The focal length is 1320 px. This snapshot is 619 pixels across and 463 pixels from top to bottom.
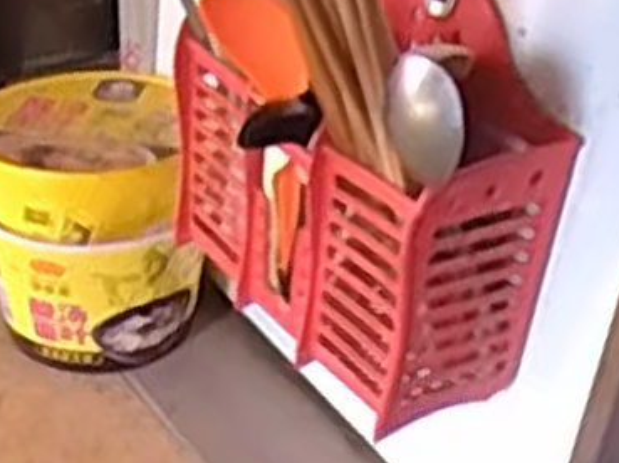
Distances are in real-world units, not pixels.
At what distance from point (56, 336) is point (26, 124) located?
0.115 m

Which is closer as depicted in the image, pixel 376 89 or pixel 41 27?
pixel 376 89

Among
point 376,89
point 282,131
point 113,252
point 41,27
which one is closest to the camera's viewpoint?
point 376,89

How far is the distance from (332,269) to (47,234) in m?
0.182

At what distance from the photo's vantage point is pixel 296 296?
0.564 m

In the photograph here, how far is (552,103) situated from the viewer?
1.699 ft

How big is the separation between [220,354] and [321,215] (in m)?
0.229

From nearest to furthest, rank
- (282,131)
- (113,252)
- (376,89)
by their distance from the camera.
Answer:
(376,89) < (282,131) < (113,252)

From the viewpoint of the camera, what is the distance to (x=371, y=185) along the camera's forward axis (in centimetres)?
51.3

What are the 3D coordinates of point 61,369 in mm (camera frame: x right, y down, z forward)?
(-136, 76, 714)

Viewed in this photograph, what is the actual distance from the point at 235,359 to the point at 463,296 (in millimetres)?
239

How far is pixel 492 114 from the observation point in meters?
0.537

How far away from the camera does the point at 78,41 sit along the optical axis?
177.8 cm

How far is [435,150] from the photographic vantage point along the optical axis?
0.456m

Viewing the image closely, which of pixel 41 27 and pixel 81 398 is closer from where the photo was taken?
pixel 81 398

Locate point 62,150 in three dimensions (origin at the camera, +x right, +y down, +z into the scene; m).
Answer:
(-0.126, -0.042, 0.672)

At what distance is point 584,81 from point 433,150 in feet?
0.252

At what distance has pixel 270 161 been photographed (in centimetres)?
55.9

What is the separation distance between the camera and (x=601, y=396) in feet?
1.759

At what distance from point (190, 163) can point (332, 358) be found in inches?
4.72

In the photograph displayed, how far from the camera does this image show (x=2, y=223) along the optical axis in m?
0.669

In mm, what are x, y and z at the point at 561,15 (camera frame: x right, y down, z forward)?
(92, -79, 503)
